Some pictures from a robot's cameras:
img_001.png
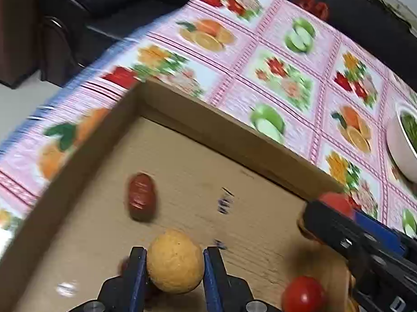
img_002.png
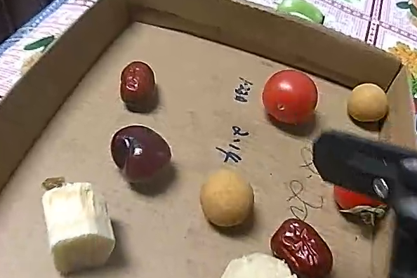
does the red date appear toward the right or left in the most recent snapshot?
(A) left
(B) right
(B) right
